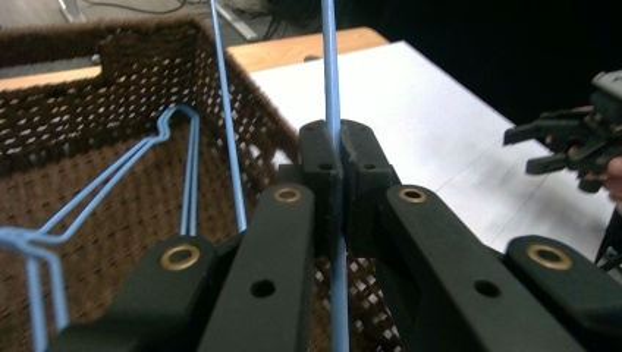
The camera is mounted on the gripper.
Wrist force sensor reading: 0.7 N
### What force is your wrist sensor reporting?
0.7 N

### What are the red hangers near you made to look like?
The hangers in view are light blue, not red.

### i need the depth for pixel <490, 191>
Report lengths in cm.
46.1 cm

### Say which is more distant from the camera: pixel <490, 173> or pixel <25, 153>.
pixel <490, 173>

### quick q: pixel <0, 170> farther from cam than pixel <505, 65>? (Y/N)
N

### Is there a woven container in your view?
Yes, there is a woven basket in view.

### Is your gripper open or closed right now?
Closed, on a blue hanger.

### Along the viewing direction, how far away is the basket near <88, 88> in cm?
28.7 cm

